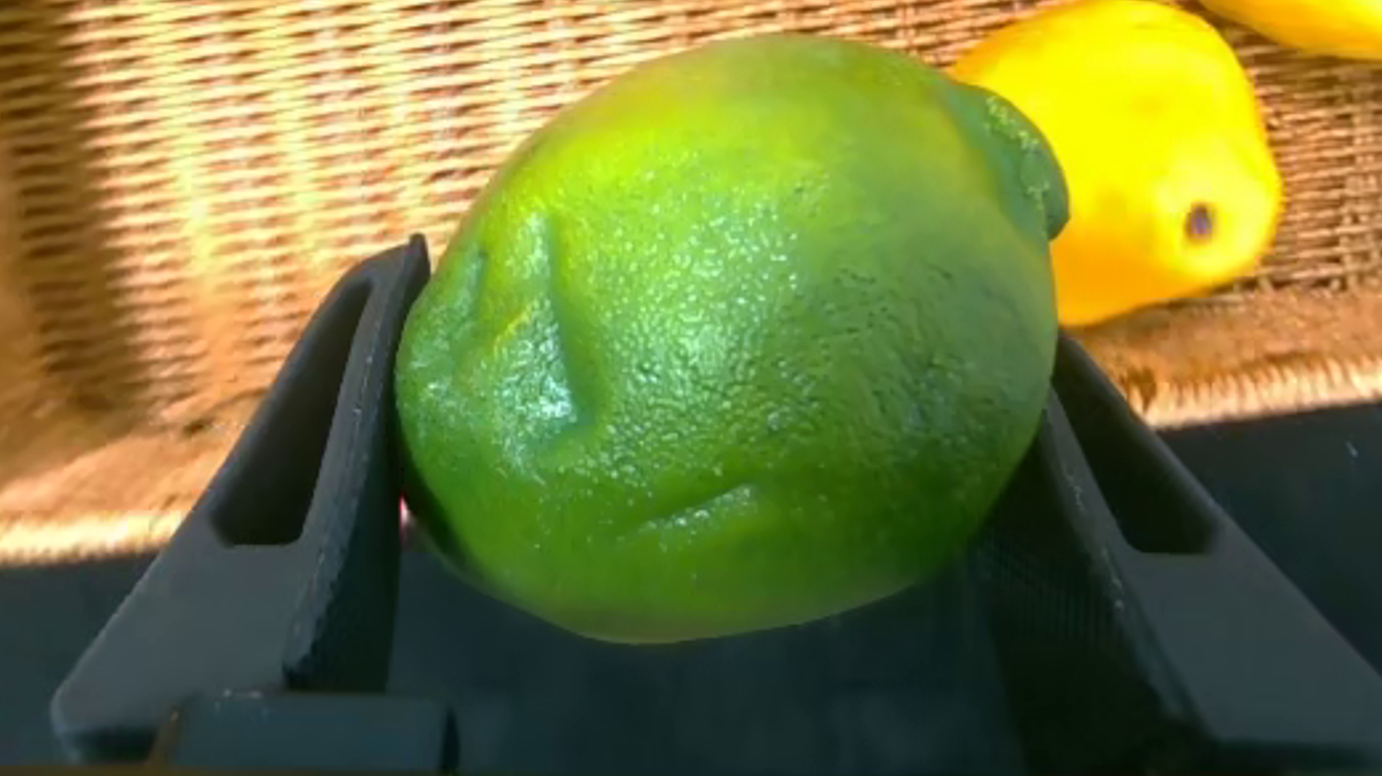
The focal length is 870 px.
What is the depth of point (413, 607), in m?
0.25
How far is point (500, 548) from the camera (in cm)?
8.6
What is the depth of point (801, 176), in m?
0.08
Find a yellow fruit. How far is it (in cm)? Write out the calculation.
Pixel: (1114, 67)
Edge pixels: (1068, 3), (1195, 292)
Size in pixels = sqrt((1195 - 1068)^2 + (292 - 3)^2) = 316 px
Physical size ≈ 6.2 cm
Depth = focal length * physical size / size in pixels = 870 * 6.2 / 316 = 17.1 cm
